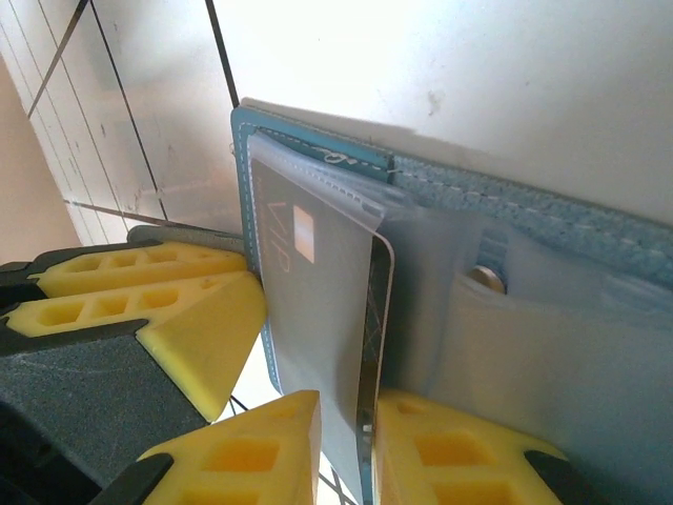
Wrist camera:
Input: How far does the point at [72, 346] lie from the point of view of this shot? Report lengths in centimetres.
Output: 9.3
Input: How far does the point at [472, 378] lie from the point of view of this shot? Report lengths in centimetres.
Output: 7.2
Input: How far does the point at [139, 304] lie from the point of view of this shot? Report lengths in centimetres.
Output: 11.1
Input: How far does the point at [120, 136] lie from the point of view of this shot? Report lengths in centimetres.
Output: 21.0
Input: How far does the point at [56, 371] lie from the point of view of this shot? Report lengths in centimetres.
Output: 9.3
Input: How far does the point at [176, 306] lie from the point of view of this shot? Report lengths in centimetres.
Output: 10.7
